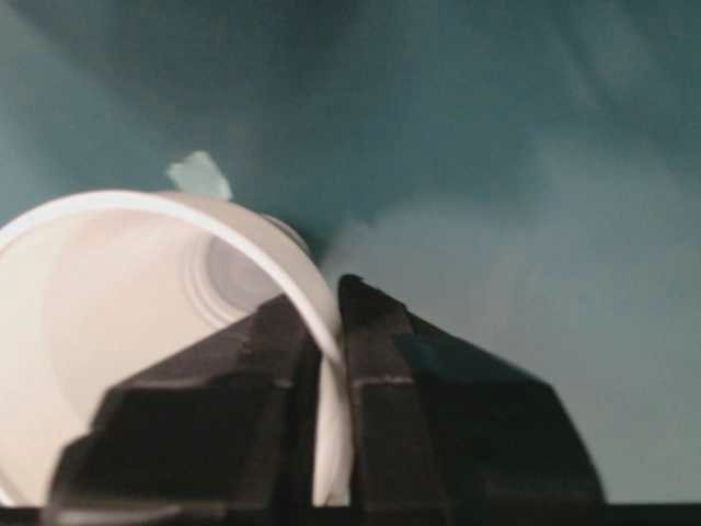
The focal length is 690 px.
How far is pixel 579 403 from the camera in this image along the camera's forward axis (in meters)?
0.205

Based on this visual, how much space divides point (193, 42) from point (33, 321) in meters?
0.086

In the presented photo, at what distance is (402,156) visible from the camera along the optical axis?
0.598ft

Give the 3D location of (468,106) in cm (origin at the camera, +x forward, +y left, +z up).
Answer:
(17.6, -2.7, 4.8)

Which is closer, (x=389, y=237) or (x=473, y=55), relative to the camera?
(x=473, y=55)

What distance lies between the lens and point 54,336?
0.134m

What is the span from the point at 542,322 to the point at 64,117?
0.476 feet

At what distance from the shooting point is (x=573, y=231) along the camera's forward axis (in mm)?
186

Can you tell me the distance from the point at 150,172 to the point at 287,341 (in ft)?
0.408

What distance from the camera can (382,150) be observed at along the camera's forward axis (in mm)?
182

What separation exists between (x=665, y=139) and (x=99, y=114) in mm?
150

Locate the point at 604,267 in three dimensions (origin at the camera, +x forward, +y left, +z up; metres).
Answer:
(0.189, -0.066, 0.008)

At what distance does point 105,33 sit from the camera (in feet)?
0.581

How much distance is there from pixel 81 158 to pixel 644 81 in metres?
0.151

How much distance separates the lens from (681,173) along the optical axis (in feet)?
0.580

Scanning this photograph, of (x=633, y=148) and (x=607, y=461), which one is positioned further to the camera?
(x=607, y=461)

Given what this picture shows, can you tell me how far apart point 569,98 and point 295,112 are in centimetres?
7.0

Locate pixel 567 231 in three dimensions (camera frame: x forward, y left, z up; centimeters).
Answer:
(18.6, -5.5, 1.7)

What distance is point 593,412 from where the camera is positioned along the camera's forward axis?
0.205 metres

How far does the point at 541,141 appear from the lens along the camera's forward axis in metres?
0.177
